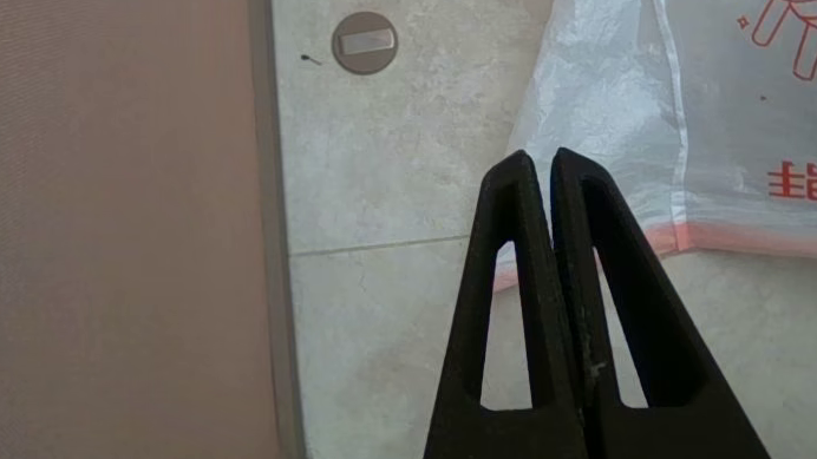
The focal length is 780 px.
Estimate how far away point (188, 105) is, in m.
0.48
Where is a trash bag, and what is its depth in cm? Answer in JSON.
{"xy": [730, 78], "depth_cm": 57.6}
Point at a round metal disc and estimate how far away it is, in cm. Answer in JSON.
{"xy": [363, 33], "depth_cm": 70.2}
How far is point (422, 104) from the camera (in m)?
0.69
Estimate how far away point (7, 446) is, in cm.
29.9
